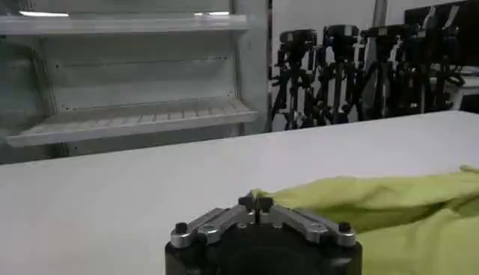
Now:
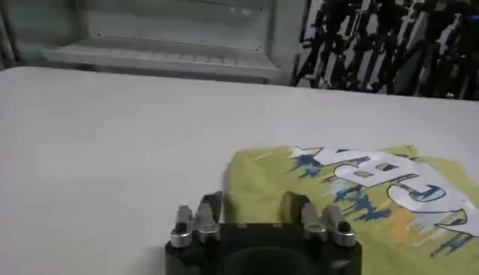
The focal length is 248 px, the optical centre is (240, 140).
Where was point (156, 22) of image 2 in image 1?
[124, 87]
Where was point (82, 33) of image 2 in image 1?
[48, 111]
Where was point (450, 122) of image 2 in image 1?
[431, 139]
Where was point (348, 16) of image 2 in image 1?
[307, 52]
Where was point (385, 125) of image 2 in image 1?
[375, 157]
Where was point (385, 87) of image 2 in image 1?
[354, 107]
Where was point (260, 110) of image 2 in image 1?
[250, 168]
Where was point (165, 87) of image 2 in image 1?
[146, 160]
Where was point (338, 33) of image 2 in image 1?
[301, 68]
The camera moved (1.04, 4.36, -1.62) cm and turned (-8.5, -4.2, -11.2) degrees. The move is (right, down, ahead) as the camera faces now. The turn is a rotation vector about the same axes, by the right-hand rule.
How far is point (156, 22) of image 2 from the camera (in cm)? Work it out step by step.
In image 1: (124, 87)
Lens distortion: small
Without the rotation = (124, 87) rotated by (8.5, 4.2, 11.2) degrees = (156, 29)
Shift in y = 29 - 22 = 7 px, too small to triangulate
Depth ≈ 121.4 cm
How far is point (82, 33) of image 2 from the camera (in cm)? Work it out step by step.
In image 1: (48, 111)
Lens distortion: small
Without the rotation = (48, 111) rotated by (8.5, 4.2, 11.2) degrees = (81, 40)
Shift in y = 40 - 33 = 7 px, too small to triangulate
Depth ≈ 117.7 cm
